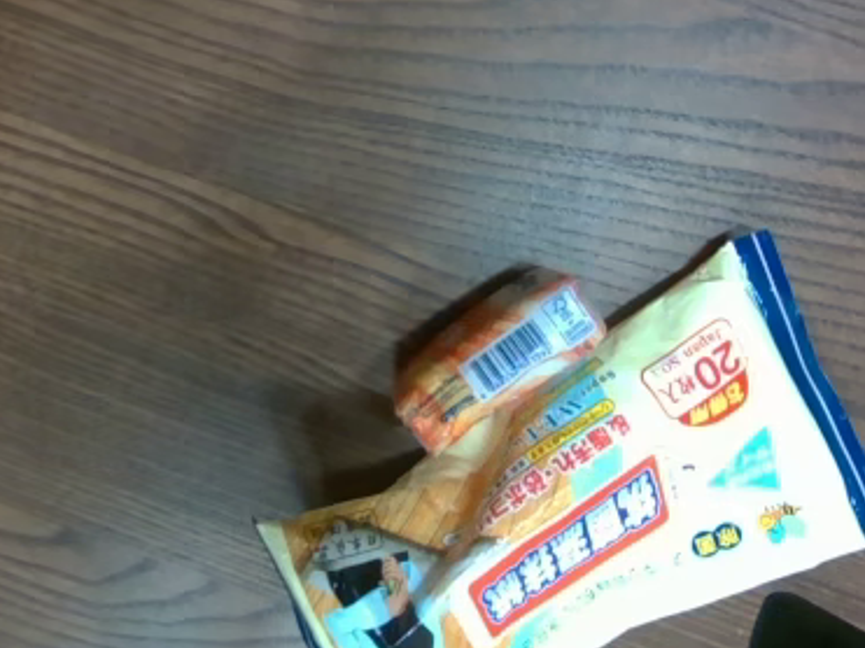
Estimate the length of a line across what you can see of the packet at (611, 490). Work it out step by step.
Real span: about 21.7 cm
Endpoints: (308, 639), (825, 385)
Span in pixels = sqrt((825 - 308)^2 + (639 - 385)^2) = 576 px
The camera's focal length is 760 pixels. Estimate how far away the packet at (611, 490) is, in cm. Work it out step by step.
Distance from the camera = focal length * real span / span in pixels = 760 * 21.7 / 576 = 28.6 cm
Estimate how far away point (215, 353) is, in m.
0.313
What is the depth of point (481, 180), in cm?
29.3
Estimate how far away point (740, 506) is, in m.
0.294
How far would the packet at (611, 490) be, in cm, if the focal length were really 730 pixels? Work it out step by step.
Distance from the camera = focal length * real span / span in pixels = 730 * 21.7 / 576 = 27.5 cm
